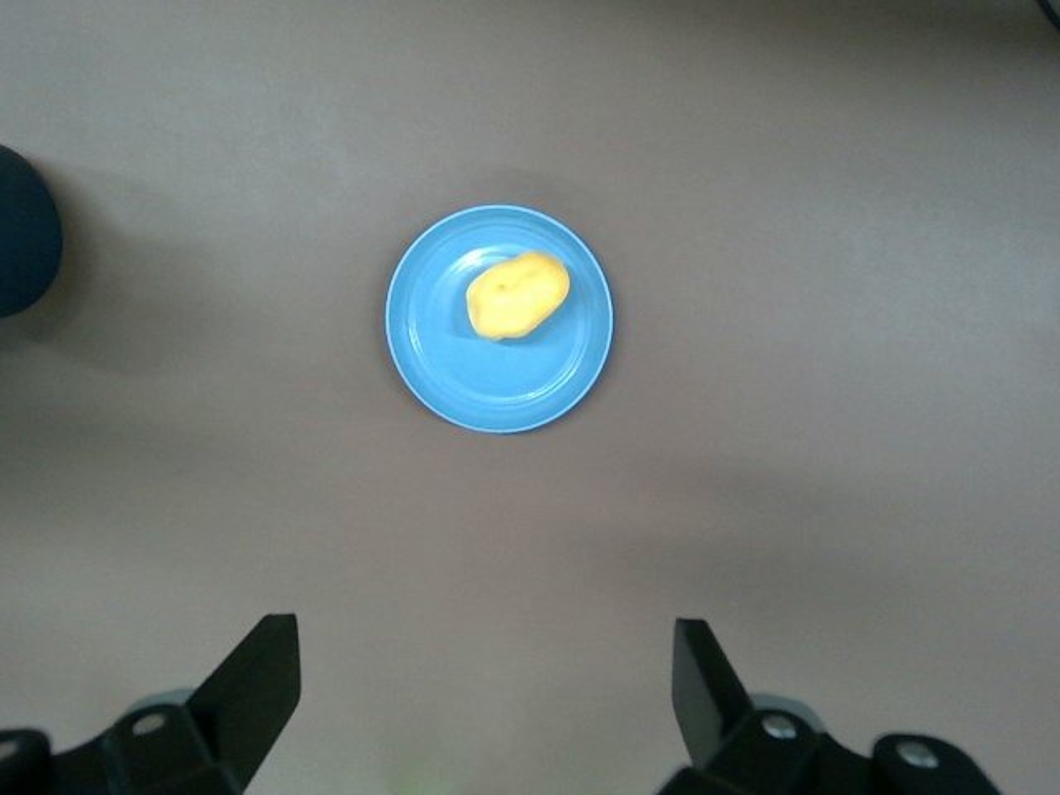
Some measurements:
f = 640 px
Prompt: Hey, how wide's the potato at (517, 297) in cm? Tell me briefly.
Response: Just about 6.1 centimetres.

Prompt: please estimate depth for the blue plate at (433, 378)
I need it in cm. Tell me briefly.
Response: I'd say 58.1 centimetres.

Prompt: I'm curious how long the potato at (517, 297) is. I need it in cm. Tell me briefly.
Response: Estimated 9.1 centimetres.

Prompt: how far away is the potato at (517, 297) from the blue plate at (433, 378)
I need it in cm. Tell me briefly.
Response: ~11.6 centimetres

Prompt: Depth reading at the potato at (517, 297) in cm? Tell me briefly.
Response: 52.3 centimetres from the camera.

